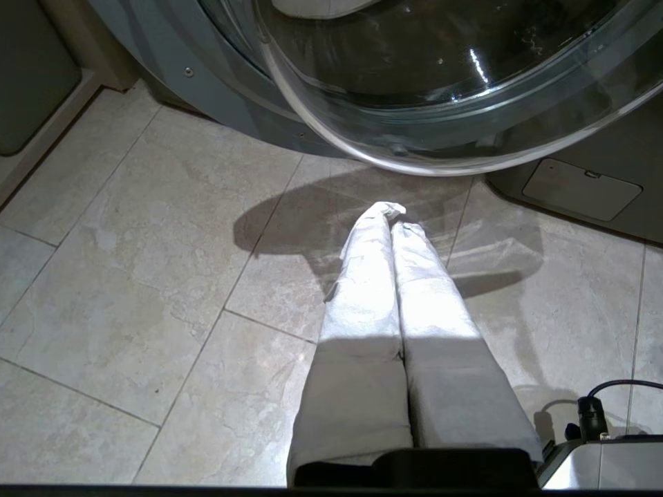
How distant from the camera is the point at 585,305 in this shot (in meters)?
0.776

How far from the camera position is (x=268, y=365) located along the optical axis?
2.457 ft

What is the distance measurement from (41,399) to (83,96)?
622 millimetres

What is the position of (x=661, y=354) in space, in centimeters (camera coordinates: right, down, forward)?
(55.5, 17.9, 73.1)

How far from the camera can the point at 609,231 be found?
838mm

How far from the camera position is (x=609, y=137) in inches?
25.54

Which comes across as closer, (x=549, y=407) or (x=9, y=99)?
(x=549, y=407)

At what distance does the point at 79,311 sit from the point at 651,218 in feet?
3.312

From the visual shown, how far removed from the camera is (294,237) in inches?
33.68

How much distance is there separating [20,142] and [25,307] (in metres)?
0.329

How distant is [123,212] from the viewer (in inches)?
35.14

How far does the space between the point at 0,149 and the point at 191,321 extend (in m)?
0.511

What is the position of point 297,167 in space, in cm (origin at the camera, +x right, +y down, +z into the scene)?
(-6.9, -16.5, 92.6)

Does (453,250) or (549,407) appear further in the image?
(453,250)

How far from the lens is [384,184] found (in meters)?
0.903

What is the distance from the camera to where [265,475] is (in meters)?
0.672
